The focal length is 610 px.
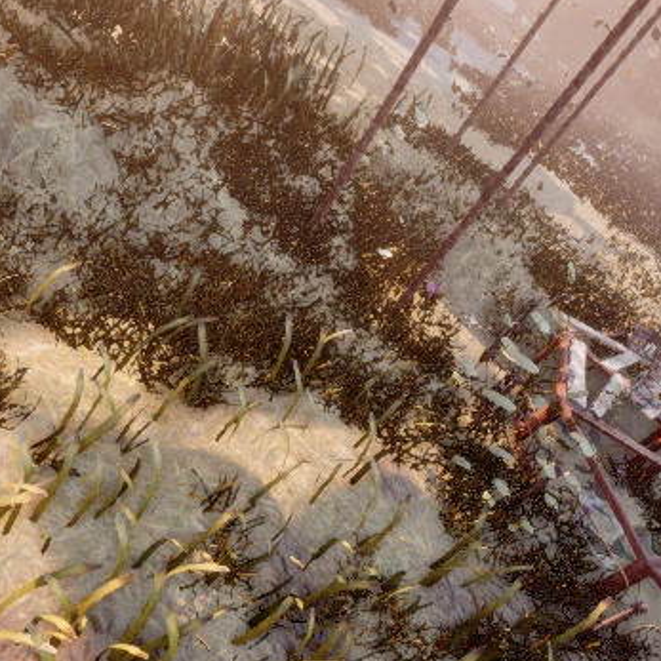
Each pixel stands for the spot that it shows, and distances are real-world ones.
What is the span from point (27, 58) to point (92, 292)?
3.28 m

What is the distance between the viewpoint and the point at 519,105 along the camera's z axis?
38.5 m

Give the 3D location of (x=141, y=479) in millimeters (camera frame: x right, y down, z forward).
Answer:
(-1904, 1500, 5822)

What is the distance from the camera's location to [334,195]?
1108 centimetres

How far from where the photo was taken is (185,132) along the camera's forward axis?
10092mm

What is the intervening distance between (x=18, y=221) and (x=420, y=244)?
32.5 ft

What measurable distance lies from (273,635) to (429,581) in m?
2.08

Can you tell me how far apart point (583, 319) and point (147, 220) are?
1119 centimetres

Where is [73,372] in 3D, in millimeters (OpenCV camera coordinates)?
(-2809, 466, 6412)

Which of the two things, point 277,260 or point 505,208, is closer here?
point 277,260

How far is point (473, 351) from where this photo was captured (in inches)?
492

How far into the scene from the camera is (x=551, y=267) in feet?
55.0

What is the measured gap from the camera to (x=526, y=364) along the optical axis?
800cm

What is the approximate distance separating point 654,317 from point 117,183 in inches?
717

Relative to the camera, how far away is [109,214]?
892cm

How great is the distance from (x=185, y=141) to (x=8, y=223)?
3.23 m

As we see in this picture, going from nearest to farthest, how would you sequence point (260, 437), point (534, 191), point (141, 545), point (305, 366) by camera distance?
point (141, 545) → point (260, 437) → point (305, 366) → point (534, 191)

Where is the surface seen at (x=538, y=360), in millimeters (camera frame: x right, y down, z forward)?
(4391, 768, 13683)

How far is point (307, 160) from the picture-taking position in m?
11.9

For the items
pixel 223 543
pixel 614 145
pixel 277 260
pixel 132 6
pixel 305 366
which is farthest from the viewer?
pixel 614 145

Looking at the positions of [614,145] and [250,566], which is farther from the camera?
[614,145]

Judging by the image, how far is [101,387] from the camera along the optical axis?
506 cm

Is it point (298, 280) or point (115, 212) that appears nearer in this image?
point (115, 212)
